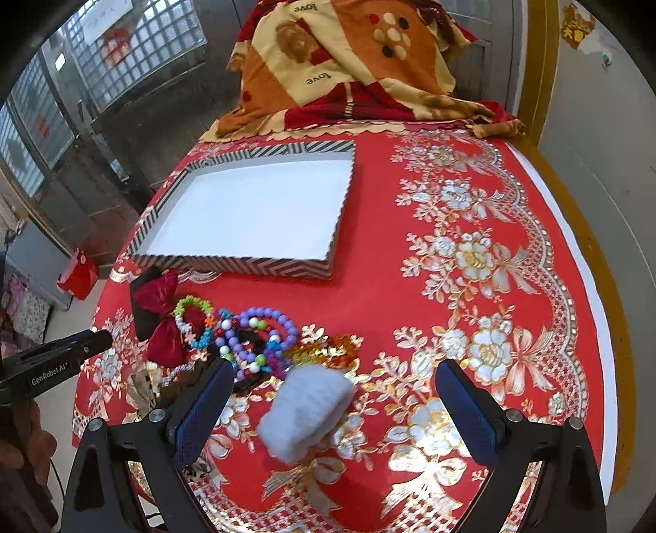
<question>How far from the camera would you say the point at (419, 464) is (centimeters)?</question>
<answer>~16.2cm.</answer>
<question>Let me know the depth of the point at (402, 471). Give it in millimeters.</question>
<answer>~161mm.</answer>
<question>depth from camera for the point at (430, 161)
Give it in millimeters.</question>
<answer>~345mm.</answer>
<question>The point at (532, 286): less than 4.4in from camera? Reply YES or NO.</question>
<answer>NO.</answer>
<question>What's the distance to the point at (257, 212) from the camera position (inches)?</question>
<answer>~12.8in.</answer>
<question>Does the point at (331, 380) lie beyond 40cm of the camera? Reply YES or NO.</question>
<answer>NO.</answer>
